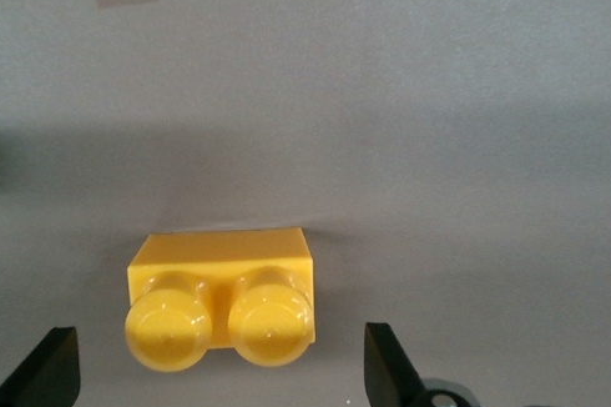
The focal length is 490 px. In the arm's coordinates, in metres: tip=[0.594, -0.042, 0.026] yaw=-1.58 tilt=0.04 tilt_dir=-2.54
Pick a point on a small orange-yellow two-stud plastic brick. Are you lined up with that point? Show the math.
Small orange-yellow two-stud plastic brick: at (222, 299)
Spot straight below the gripper: (224, 334)
Offset right in the image ≈ 0.000 m
Offset up in the image ≈ 0.014 m
Image right, in the arm's axes = (cos(yaw), sin(yaw)) = (cos(-1.58), sin(-1.58)) = (-0.009, -1.000)
Image up, in the arm's axes = (-sin(yaw), cos(yaw)) = (1.000, -0.009)
Move = offset right * image right + offset up * image up = 0.000 * (-0.009, -1.000) + 0.014 * (1.000, -0.009) = (0.014, 0.000) m
Goal = tip + move = (0.594, -0.042) + (0.014, 0.000) = (0.608, -0.042) m
Distance to move = sqrt(0.014^2 + 0.000^2) = 0.014 m
Lined up (within 0.02 m)? 0.014 < 0.02, so yes
